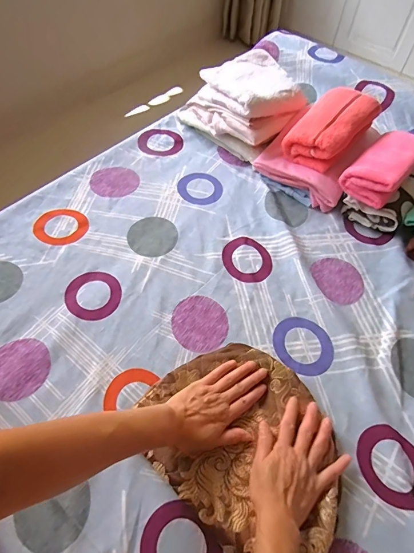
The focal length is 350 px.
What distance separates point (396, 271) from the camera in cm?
61.6

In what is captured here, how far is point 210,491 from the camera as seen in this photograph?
433 millimetres

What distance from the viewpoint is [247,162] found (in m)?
0.774

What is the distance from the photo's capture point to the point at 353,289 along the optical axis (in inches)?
23.77

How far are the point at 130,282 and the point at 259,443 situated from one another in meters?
0.320

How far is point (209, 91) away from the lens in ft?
2.448

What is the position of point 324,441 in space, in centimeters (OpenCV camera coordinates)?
(15.2, 21.3, 45.8)

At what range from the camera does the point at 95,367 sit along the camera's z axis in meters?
0.522

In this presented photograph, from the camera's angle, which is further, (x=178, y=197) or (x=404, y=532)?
(x=178, y=197)

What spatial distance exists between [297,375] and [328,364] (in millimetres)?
58

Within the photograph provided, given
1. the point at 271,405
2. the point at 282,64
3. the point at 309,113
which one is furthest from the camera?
the point at 282,64

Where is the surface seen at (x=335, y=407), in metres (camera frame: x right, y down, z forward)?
(0.181, 0.185, 0.501)

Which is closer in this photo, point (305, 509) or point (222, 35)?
point (305, 509)

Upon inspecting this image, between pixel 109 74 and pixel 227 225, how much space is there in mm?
1299

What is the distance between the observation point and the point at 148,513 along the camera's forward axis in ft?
1.414

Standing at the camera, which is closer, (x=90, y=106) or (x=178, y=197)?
(x=178, y=197)

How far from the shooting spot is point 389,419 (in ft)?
1.602

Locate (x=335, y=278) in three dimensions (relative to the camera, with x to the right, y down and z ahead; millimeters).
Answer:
(224, 3, 615)

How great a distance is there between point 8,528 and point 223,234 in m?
0.517

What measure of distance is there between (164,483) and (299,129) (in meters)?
0.622

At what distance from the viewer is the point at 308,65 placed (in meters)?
0.918

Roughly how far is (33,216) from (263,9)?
1.627 metres

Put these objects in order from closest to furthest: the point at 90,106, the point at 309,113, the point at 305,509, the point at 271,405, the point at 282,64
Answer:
the point at 305,509, the point at 271,405, the point at 309,113, the point at 282,64, the point at 90,106
